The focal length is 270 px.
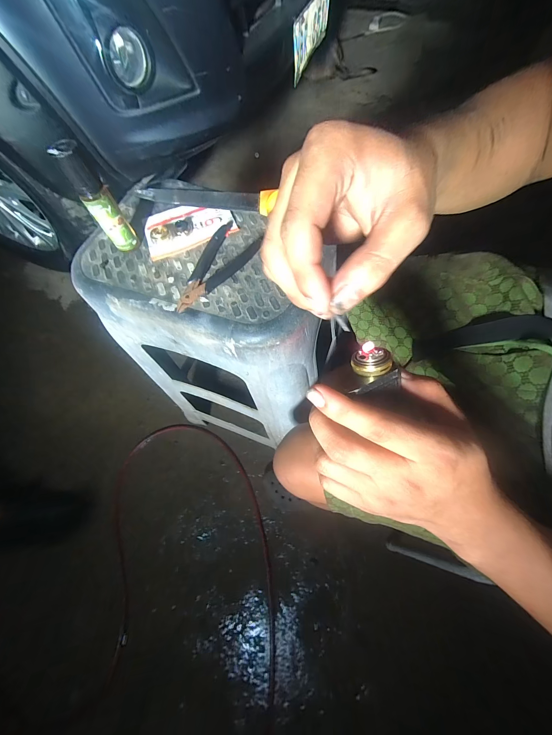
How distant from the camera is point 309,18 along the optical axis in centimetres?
85.7

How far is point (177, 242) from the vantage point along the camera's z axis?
35.6cm

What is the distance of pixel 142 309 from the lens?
328mm

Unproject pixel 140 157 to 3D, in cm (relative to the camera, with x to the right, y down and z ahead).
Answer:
(-35.7, -55.0, 72.5)

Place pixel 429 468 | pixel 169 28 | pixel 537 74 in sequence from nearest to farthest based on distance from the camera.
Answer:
pixel 429 468 < pixel 537 74 < pixel 169 28

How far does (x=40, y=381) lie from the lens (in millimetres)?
944

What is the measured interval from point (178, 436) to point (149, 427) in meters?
0.115

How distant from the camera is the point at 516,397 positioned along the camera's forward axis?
0.986ft

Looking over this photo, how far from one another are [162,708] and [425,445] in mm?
915

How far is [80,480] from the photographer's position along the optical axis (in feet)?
2.674

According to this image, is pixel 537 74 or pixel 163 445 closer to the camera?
pixel 537 74

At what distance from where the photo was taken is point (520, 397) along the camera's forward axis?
0.971 feet

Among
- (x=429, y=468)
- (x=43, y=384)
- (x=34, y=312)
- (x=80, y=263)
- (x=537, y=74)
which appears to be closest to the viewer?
(x=429, y=468)

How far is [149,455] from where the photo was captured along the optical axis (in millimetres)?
833

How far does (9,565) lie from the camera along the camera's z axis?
682mm

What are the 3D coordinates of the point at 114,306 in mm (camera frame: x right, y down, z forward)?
(-204, -77, 342)

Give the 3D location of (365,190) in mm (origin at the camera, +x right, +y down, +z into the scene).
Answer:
(46, -90, 138)

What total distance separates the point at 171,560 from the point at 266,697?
0.365 m

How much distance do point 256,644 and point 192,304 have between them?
80.8 cm

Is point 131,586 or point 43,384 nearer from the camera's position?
point 131,586

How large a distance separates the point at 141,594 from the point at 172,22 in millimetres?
1301

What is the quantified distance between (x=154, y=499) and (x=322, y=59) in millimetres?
2310
